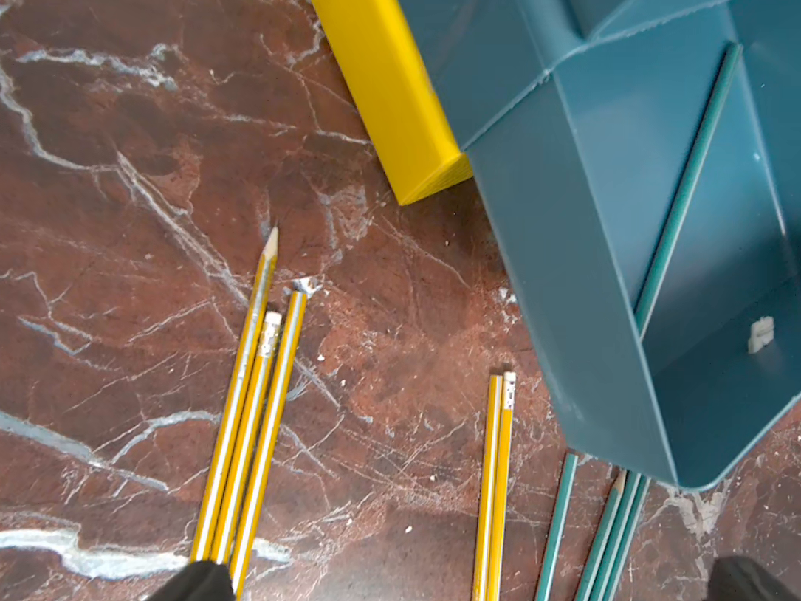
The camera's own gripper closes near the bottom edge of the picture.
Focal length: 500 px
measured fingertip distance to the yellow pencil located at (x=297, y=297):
16.6 centimetres
